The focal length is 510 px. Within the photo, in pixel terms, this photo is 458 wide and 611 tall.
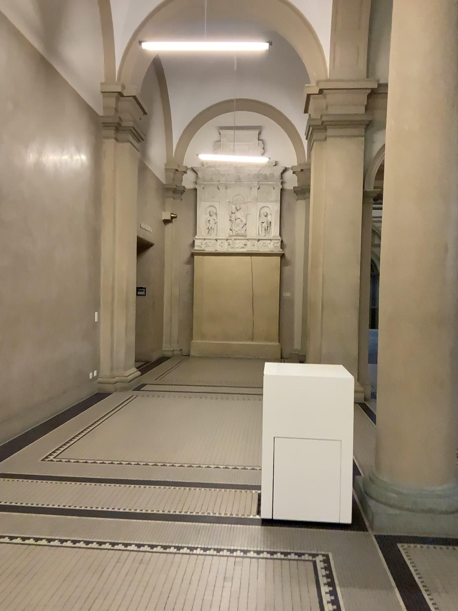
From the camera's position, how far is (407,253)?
11.2 ft

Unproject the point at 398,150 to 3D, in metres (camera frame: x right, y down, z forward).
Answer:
(1.14, -1.04, 3.43)

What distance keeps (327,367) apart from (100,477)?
6.77ft

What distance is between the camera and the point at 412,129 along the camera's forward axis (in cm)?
338

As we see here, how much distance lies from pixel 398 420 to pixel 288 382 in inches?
31.7

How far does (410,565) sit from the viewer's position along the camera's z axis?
287cm

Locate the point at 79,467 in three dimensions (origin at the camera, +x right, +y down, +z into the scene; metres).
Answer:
(-1.29, 1.40, 4.32)

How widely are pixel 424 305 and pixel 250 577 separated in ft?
6.50

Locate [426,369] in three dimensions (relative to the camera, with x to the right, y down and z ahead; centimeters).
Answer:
(130, 44, 336)

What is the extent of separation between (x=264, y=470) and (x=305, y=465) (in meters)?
0.27

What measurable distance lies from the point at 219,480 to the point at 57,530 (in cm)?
138

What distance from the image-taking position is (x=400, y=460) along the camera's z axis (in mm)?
3473

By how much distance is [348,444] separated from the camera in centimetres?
337

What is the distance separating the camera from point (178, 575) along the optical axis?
2.74 m

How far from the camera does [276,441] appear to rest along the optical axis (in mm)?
3400

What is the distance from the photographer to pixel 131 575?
2.73 metres

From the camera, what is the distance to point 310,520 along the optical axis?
337 centimetres
